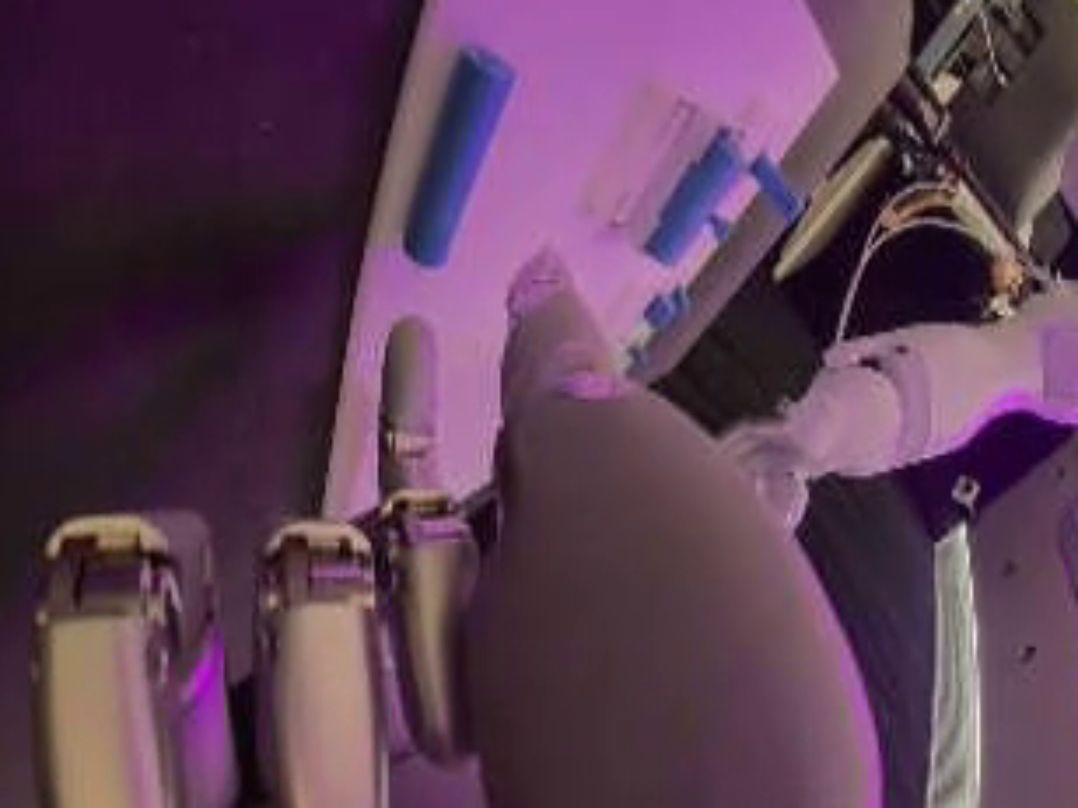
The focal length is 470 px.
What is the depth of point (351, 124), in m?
0.103
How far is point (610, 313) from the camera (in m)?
0.324
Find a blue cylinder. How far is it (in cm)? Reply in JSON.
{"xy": [477, 89], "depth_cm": 9.7}
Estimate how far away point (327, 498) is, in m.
0.231
